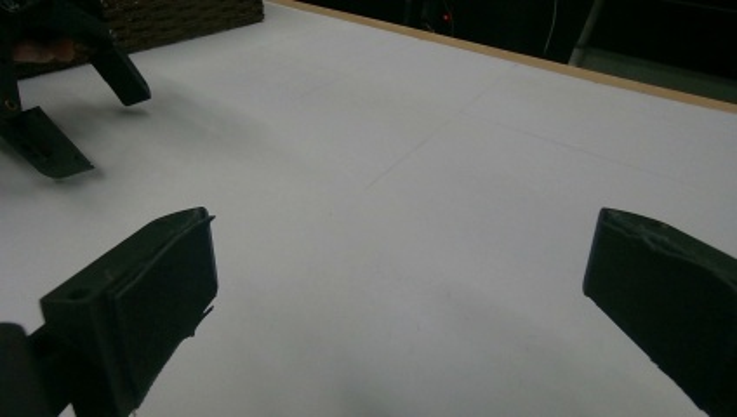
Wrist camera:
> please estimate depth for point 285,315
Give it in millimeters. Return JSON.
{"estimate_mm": 161}
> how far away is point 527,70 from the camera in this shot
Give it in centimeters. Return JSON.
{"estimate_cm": 39.3}
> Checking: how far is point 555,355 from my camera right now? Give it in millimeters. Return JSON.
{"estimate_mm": 152}
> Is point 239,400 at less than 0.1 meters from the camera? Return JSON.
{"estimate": false}
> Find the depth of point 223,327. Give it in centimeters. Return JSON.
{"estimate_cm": 15.5}
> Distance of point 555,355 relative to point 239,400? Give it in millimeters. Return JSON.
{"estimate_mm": 123}
